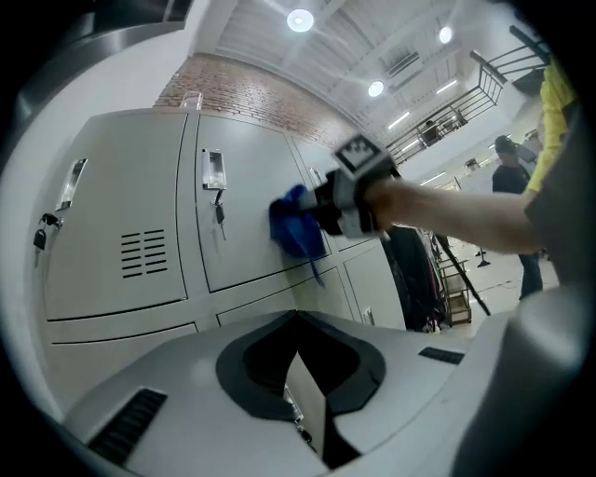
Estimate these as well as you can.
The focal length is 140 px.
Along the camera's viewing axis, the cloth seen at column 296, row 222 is 26.0 centimeters out.
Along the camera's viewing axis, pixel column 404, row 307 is 79.3 centimeters out.
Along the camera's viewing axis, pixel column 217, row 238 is 19.6 centimeters out.
